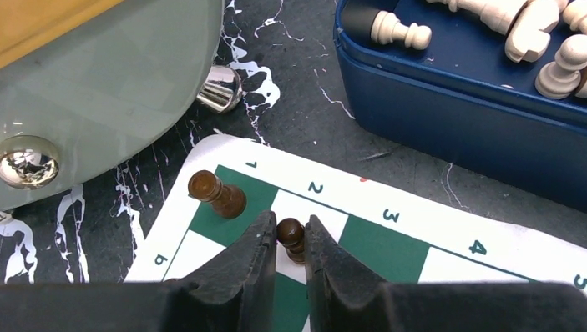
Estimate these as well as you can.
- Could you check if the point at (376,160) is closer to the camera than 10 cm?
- no
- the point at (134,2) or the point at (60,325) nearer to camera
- the point at (60,325)
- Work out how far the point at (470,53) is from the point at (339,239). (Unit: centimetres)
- ~11.0 cm
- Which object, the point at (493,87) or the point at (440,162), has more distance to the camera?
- The more distant is the point at (440,162).
